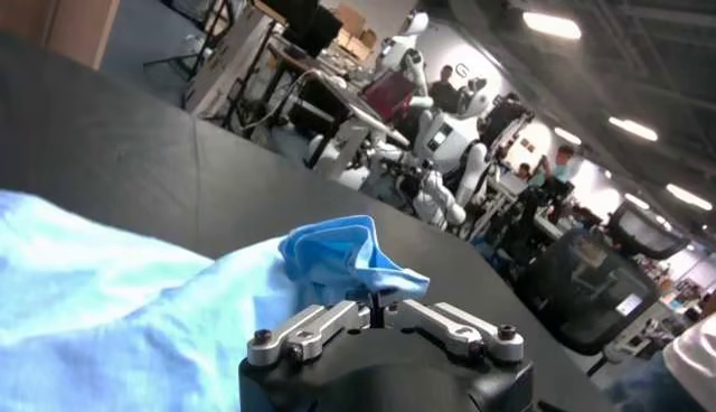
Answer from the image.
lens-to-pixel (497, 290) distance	71 cm
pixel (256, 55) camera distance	207 cm
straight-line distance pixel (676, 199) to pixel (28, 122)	694 cm
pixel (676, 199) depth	525 cm
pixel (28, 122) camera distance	32 cm
